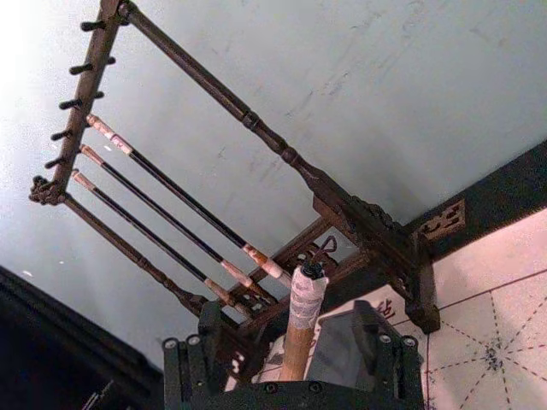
1. Where along the depth axis is the point at (36, 192), counting from the camera? Measure in centimeters. Number only.
41.0
2. Depth reading at the point at (274, 164)? Measure in centimeters. Number only.
41.4
3. Estimate the distance between the camera and the point at (541, 131). Measure in centimeters. Number only.
29.2
